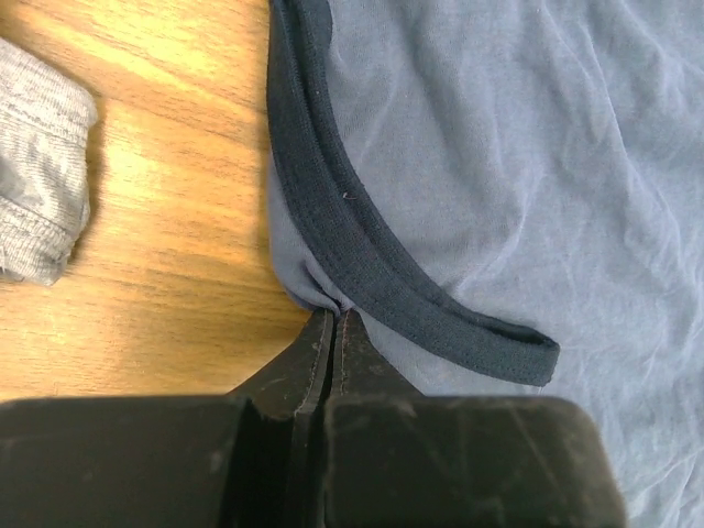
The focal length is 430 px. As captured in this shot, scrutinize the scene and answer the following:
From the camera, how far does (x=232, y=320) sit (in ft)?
0.47

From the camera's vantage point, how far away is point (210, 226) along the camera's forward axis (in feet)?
0.43

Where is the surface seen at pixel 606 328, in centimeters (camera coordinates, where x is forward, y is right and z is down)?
(19.3, 11.4, 2.6)

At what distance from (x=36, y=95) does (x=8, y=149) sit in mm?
14

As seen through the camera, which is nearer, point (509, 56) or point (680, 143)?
point (509, 56)

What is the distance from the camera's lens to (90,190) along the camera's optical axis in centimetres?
11.9

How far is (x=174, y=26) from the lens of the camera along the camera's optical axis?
0.12 m

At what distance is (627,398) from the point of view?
8.39 inches

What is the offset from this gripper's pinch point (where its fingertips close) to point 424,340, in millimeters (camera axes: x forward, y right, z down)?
(10, 31, 10)

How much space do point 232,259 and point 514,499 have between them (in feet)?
0.40

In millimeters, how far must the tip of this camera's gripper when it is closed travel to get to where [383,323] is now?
16

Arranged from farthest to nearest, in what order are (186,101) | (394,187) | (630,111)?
(630,111)
(394,187)
(186,101)

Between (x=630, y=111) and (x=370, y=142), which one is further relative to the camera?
(x=630, y=111)

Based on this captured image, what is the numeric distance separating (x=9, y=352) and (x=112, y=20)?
0.318 feet

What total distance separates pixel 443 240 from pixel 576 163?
0.211 feet

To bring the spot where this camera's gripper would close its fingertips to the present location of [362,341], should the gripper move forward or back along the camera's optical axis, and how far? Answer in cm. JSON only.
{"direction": "back", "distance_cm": 4.2}

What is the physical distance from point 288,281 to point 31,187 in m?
0.07

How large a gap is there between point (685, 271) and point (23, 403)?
24.4cm

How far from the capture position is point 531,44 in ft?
0.48

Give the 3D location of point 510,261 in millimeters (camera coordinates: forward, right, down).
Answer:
(168, 61, -4)

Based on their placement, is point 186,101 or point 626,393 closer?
point 186,101

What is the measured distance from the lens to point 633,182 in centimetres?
17.3

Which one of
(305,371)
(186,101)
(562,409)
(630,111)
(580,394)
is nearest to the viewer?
(562,409)

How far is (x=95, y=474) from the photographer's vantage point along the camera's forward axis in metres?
0.03

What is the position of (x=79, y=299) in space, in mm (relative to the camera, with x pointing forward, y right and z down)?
(125, -81, 9)

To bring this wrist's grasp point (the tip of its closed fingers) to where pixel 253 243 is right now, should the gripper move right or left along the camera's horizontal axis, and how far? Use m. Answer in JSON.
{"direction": "left", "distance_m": 0.027}

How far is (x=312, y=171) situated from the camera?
5.13 inches
